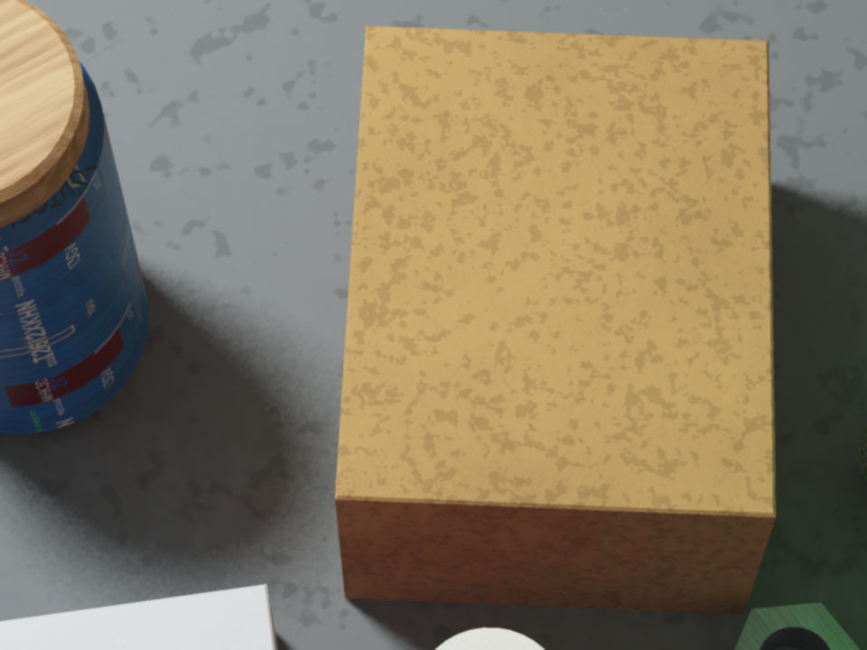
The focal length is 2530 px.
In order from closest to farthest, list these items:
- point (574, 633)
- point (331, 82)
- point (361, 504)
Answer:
point (361, 504)
point (574, 633)
point (331, 82)

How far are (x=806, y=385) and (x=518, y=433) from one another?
122 millimetres

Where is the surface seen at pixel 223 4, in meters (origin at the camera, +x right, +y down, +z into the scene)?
(-0.064, -0.098, 0.772)

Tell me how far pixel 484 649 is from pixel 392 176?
7.70 inches

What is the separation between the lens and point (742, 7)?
771 millimetres

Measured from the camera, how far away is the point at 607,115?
0.669m

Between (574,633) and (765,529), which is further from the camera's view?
(574,633)

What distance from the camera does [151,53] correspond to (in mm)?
765

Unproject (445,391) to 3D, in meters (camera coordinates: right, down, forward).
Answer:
(0.003, 0.017, 0.635)

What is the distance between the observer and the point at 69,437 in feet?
2.332

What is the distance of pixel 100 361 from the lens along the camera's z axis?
2.254ft

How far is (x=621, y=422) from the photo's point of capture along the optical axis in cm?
63.1

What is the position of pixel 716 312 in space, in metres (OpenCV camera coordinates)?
(0.072, -0.003, 0.644)

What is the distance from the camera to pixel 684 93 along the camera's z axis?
26.44 inches

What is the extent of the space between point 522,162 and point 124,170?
0.468ft

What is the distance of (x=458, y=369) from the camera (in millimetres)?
637

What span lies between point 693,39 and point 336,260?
0.127 metres

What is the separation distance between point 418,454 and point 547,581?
66 mm

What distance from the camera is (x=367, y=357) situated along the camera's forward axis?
63.9 centimetres

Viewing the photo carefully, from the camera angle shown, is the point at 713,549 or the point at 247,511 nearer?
the point at 713,549

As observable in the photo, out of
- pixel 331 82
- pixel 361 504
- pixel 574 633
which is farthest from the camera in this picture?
pixel 331 82
